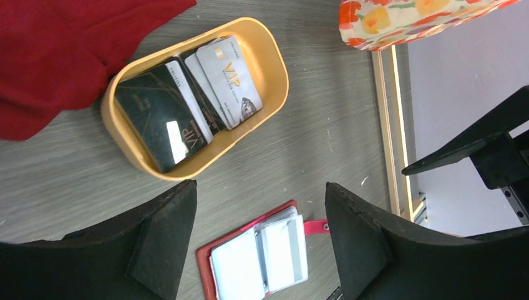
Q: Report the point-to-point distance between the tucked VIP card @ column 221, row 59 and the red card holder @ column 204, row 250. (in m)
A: 0.203
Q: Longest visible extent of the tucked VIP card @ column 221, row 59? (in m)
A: 0.086
